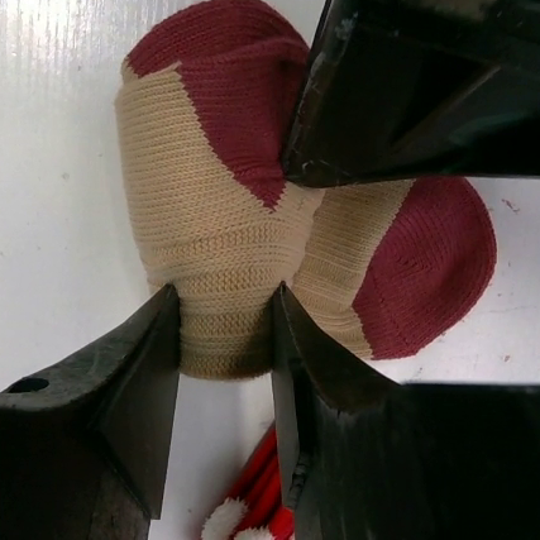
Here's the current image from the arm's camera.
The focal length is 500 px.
- tool tip to the sock seen at column 213, row 79 (inches): 2.5
